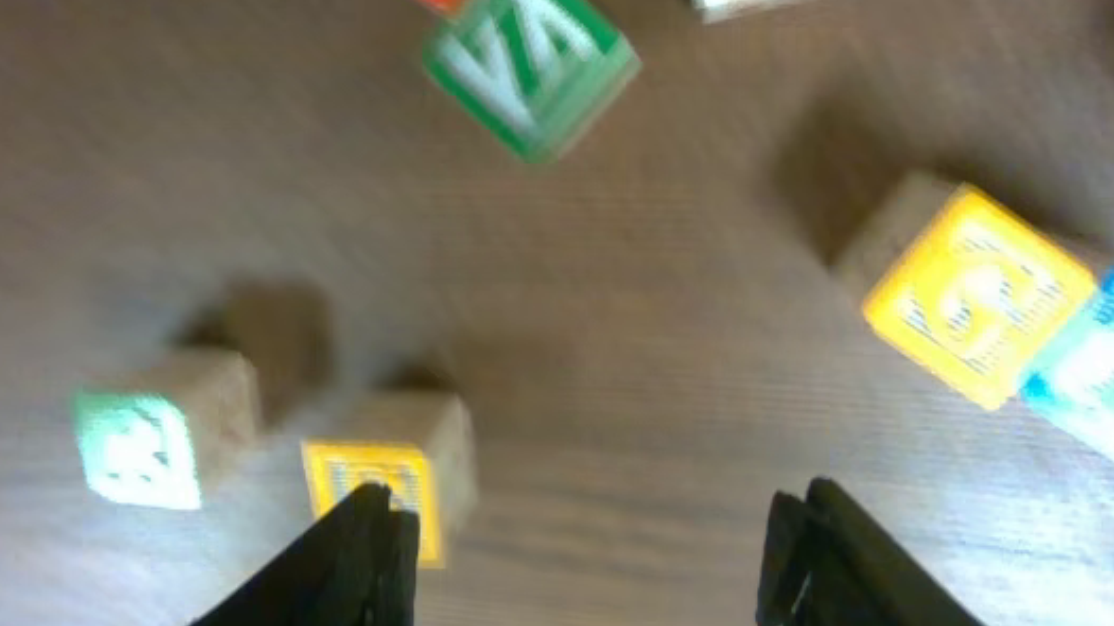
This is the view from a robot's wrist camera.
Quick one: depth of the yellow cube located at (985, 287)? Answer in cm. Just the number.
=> 12.8
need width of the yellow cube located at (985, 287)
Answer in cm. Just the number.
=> 3.1
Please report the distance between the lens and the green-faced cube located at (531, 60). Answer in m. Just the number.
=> 0.131
